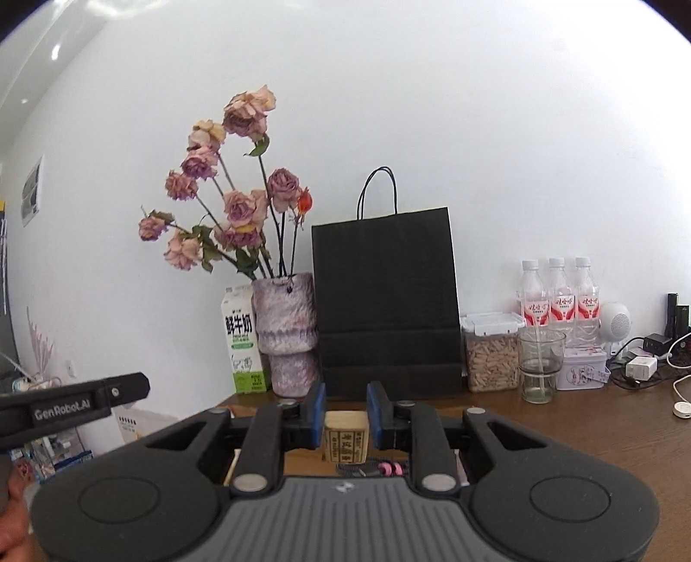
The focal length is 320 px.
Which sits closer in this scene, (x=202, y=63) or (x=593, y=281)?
(x=593, y=281)

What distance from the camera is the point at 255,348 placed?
2.182ft

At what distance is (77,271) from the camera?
3.202 feet

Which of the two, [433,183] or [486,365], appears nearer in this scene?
[486,365]

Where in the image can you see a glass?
(539, 363)

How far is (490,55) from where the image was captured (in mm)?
503

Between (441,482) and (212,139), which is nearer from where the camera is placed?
(441,482)

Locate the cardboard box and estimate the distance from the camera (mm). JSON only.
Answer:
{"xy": [302, 460], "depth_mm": 396}

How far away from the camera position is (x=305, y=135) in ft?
2.134

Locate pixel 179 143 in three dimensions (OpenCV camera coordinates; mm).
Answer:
(-485, -489, 746)

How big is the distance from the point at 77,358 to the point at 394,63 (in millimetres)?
1624

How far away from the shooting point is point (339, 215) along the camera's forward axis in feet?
2.168

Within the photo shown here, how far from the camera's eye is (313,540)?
0.135 feet

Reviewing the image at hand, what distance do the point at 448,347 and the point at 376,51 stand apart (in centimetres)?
68.4

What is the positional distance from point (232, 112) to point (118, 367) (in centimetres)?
103.0

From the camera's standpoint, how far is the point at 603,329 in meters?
0.499

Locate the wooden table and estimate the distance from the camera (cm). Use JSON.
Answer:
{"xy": [582, 432], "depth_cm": 33.0}

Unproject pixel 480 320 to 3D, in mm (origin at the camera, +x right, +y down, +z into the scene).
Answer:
(245, 16, 551)

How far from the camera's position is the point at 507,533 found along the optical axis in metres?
0.038

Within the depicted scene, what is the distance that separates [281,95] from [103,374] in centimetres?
119.1
